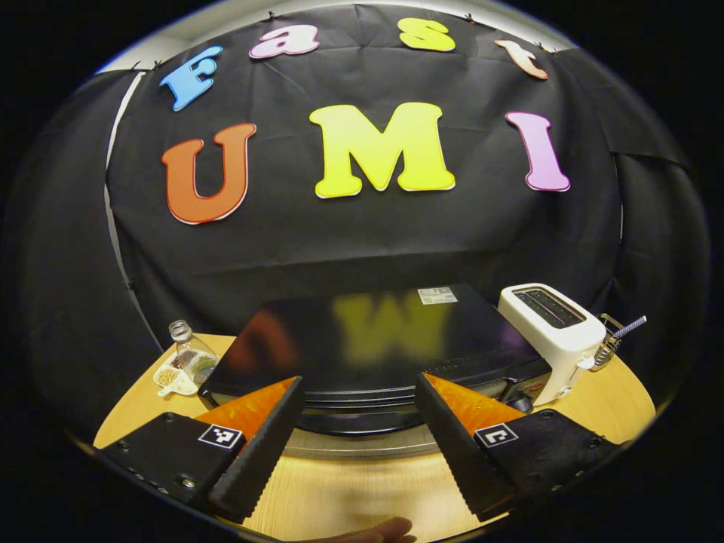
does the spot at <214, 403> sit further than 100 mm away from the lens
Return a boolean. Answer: True
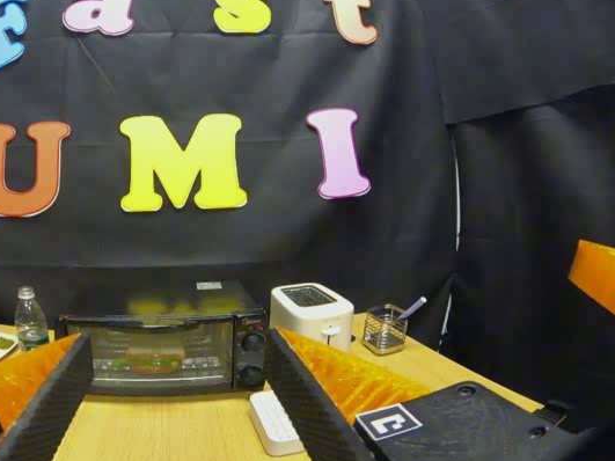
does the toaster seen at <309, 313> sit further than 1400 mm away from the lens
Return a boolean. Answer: False
